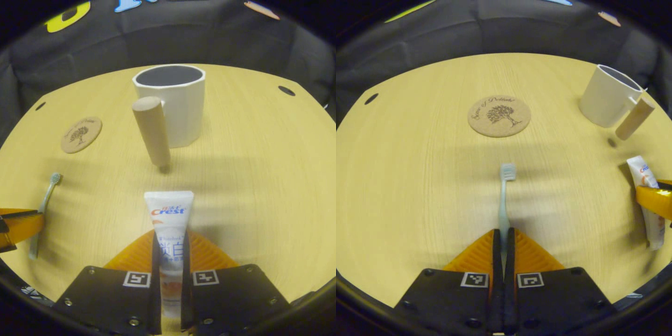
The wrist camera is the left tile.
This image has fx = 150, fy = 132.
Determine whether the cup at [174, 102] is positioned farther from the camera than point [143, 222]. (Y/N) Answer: N
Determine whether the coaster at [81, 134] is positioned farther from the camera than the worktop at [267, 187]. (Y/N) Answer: Y
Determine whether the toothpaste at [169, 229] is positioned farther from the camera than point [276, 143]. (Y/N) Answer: N
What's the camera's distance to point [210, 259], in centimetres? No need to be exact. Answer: 9 cm
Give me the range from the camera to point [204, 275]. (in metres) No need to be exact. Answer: 0.06 m
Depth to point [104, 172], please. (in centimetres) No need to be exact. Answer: 18 cm
